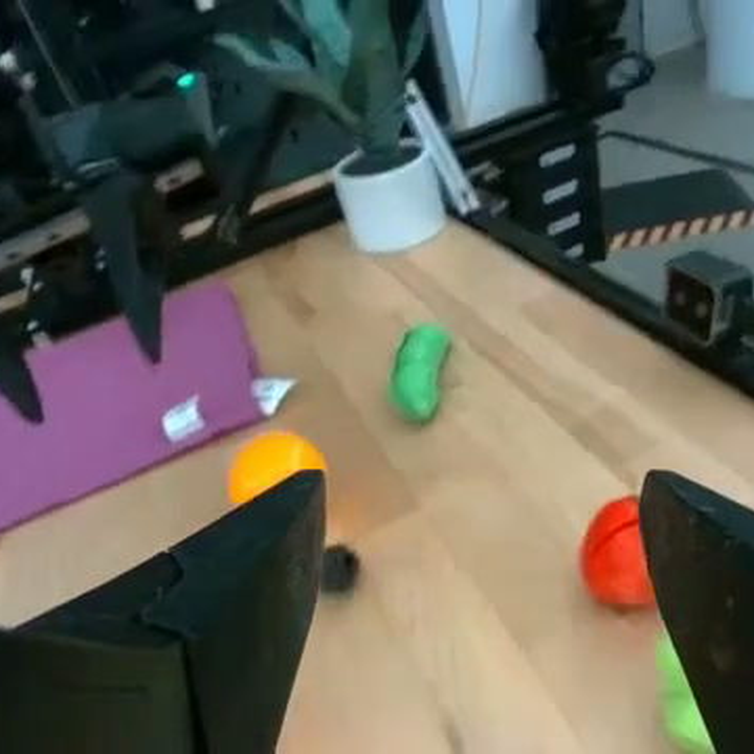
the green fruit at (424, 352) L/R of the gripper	left
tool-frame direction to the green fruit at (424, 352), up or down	down
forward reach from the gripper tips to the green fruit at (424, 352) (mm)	331
